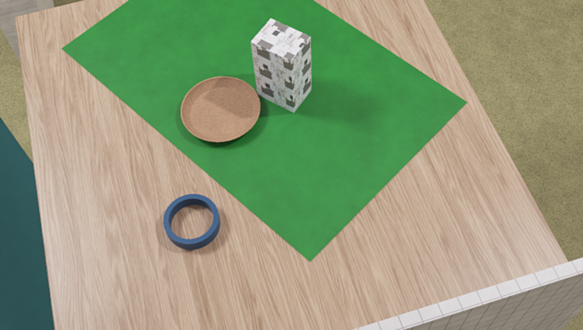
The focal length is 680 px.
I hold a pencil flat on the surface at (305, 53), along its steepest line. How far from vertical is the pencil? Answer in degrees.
0
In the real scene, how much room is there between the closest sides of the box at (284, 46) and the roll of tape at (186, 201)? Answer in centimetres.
23.8
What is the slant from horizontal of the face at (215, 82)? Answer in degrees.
45
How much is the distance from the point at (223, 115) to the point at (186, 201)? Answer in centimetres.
19.3
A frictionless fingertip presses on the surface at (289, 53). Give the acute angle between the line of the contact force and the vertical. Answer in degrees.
0
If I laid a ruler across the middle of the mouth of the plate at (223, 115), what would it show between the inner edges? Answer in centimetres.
14.4
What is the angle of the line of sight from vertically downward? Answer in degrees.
31
